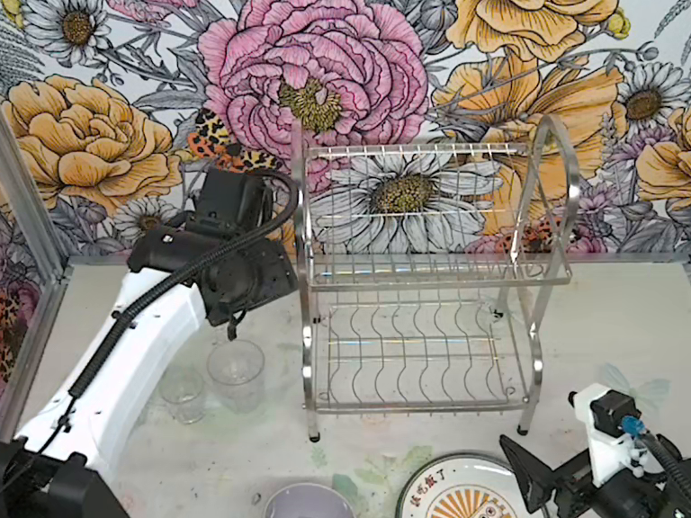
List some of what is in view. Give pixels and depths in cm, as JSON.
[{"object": "chrome two-tier dish rack", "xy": [437, 262], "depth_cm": 129.7}]
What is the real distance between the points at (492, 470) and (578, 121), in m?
0.558
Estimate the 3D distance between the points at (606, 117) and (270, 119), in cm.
52.8
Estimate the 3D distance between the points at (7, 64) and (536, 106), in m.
0.793
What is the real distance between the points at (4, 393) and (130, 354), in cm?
71.0
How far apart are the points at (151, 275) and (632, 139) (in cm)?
85.5
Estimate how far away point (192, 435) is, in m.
1.033
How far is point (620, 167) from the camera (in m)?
1.144
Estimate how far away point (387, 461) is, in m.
0.985
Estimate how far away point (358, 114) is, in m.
1.065
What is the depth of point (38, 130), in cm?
109.3
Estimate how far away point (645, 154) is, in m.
1.122
